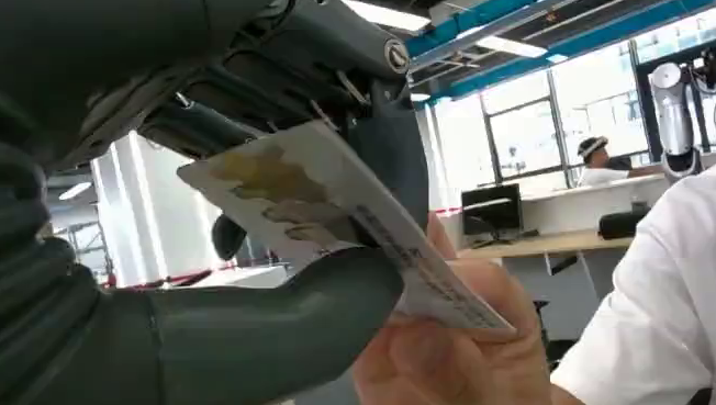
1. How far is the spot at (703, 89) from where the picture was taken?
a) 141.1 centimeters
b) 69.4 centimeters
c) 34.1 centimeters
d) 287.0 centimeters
a) 141.1 centimeters
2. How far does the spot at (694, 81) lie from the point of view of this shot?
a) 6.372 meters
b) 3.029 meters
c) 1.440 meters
c) 1.440 meters
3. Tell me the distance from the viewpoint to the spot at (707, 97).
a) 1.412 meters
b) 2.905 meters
a) 1.412 meters
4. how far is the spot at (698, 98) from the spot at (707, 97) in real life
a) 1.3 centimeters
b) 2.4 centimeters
b) 2.4 centimeters
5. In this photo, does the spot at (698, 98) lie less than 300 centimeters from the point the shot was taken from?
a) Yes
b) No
a) Yes
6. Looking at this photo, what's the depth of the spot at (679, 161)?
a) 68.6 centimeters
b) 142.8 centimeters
b) 142.8 centimeters
